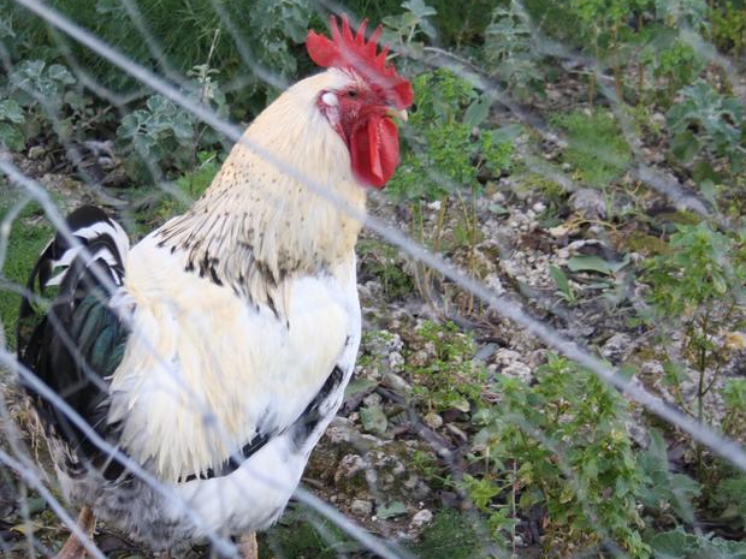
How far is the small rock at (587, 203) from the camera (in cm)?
364.1
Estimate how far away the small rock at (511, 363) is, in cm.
317.1
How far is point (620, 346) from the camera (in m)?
3.166
